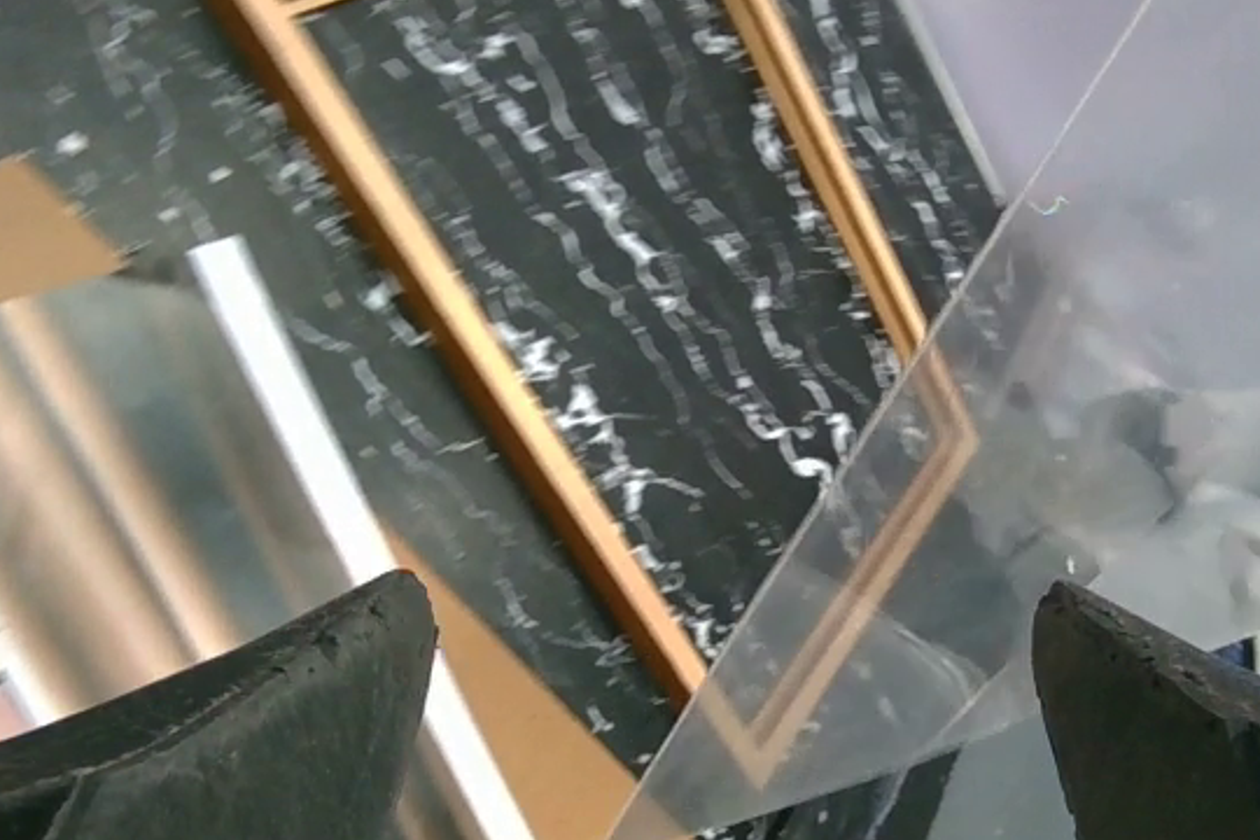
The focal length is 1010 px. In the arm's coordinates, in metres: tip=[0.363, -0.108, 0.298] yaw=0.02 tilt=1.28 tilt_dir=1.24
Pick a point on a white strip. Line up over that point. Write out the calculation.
White strip: pixel (222, 264)
Spot straight below the gripper: (111, 660)
Offset right in the image ≈ 0.016 m
Offset up in the image ≈ 0.144 m
Image right, in the arm's axes = (cos(yaw), sin(yaw)) = (cos(0.02), sin(0.02)) = (1.000, 0.020)
Image up, in the arm's axes = (-sin(yaw), cos(yaw)) = (-0.020, 1.000)
Move = offset right × image right + offset up × image up = 0.016 × (1.000, 0.020) + 0.144 × (-0.020, 1.000) = (0.013, 0.144) m
Goal = tip + move = (0.363, -0.108) + (0.013, 0.144) = (0.376, 0.036) m
Distance to move = √(0.013² + 0.144²) = 0.145 m
Lined up before moving (within 0.02 m)? 0.145 ≥ 0.02, so no
